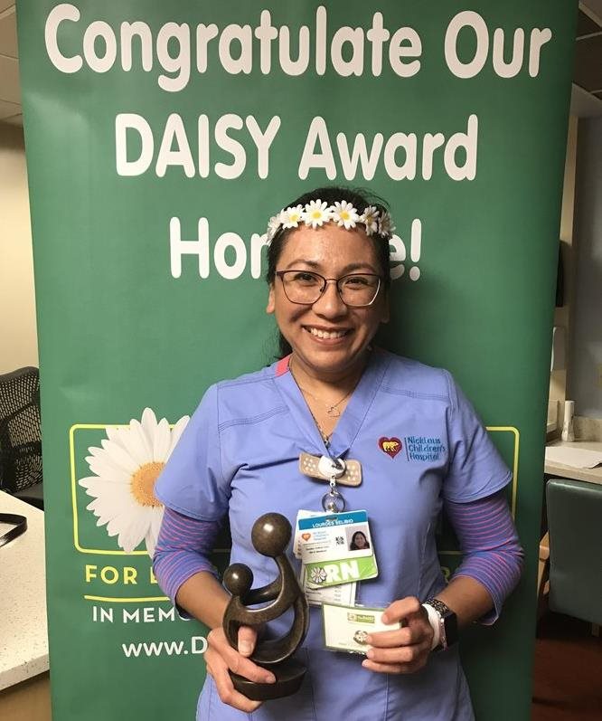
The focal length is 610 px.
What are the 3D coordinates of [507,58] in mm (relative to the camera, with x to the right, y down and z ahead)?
(391, -572, 1161)

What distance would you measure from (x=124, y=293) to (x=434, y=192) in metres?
0.65

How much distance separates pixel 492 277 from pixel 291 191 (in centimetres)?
43

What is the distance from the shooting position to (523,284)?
4.01ft

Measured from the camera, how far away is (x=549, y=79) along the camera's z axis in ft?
3.82

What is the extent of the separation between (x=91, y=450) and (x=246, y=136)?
0.70 m

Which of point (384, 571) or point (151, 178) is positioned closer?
point (384, 571)

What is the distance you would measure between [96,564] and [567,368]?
3.31 metres

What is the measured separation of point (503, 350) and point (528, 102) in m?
0.48

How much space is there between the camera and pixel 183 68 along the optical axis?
3.82 feet

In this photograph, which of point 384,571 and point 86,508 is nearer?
point 384,571

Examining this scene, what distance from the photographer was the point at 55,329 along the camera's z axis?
1.23 metres

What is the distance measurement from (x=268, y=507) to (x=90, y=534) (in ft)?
1.57

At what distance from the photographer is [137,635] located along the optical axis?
1291 millimetres

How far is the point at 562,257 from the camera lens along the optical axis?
3.67 meters

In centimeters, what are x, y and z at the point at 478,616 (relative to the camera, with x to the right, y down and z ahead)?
(31, 45, 107)

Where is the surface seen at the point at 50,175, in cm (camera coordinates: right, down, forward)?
(-48, -36, 118)

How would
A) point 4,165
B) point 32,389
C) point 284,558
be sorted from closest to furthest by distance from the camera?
point 284,558 < point 32,389 < point 4,165

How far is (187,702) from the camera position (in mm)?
1314

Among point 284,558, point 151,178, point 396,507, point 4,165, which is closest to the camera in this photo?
point 284,558

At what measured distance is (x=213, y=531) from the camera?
1166mm

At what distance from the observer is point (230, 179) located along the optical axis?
1.20 meters
